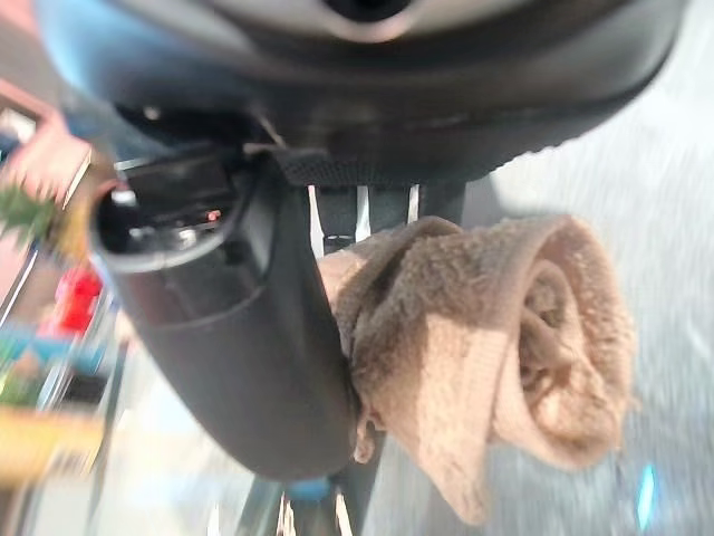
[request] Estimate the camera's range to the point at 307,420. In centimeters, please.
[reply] The depth is 7.2 centimeters.
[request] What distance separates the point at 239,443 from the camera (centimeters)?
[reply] Roughly 7.3 centimeters from the viewpoint.
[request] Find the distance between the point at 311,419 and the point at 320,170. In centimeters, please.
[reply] About 5.1 centimeters.
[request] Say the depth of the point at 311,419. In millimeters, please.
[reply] About 72 millimeters.
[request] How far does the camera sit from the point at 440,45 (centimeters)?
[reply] Around 4.2 centimeters.
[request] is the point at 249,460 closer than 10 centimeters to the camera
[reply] yes
